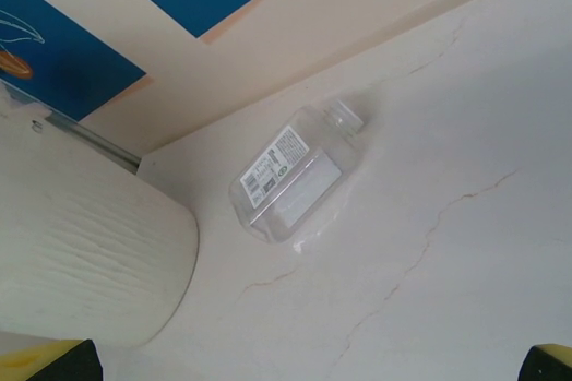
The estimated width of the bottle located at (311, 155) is 3.4 inches.
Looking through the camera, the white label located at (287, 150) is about 17.8 inches away.
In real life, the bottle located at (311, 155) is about 6.4 inches long.
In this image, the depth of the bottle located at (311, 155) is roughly 16.6 inches.
